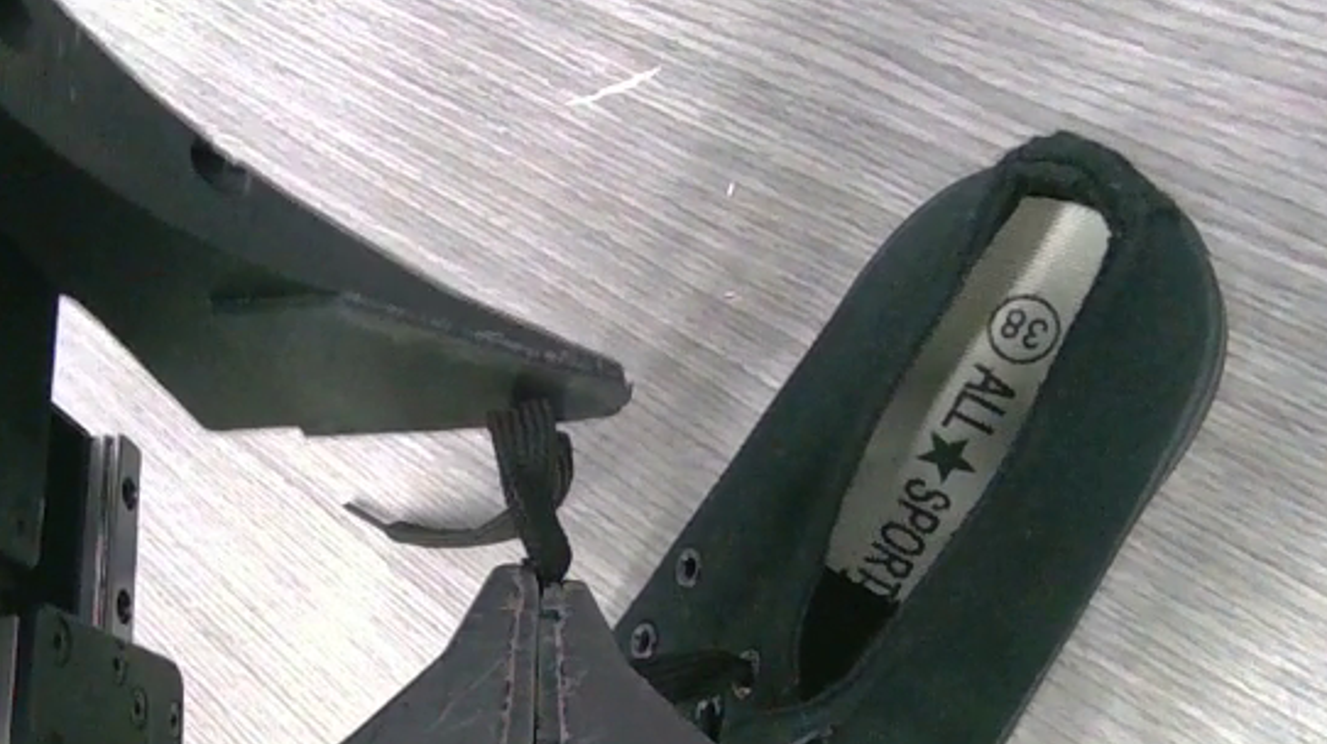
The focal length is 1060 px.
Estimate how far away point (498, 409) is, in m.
0.183
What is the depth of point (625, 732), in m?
0.087
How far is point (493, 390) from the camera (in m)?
0.176
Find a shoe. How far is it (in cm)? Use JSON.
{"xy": [882, 566], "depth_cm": 21.0}
